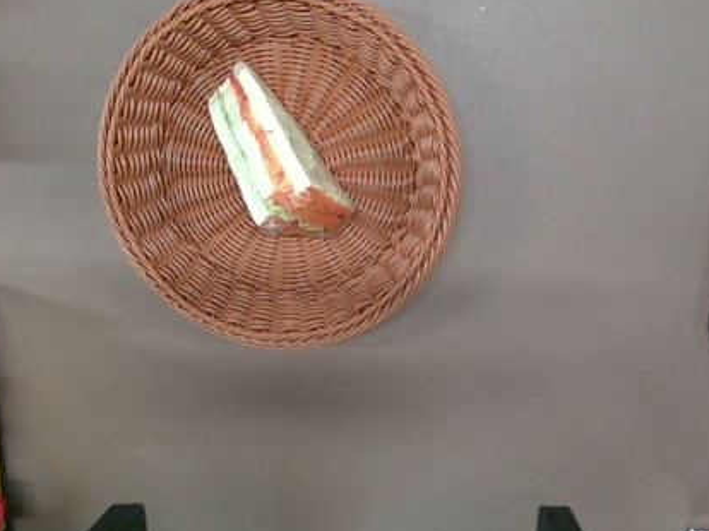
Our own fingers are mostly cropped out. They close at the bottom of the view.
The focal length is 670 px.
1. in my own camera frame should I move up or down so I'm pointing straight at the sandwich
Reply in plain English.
Per the wrist feed, pointing the jaws at the sandwich needs a move up.
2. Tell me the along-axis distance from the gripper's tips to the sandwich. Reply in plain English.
Along where the gripper points, the separation between its tips and the sandwich is 321 mm.
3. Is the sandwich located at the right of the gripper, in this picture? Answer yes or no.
no
